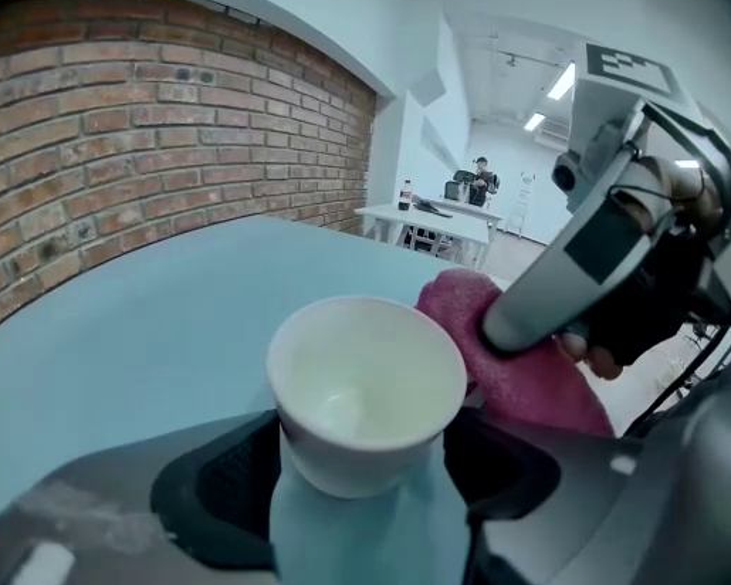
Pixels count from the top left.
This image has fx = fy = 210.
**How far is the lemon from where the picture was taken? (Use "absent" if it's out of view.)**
absent

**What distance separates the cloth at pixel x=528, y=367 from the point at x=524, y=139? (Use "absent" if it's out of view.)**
About 227.1 inches.

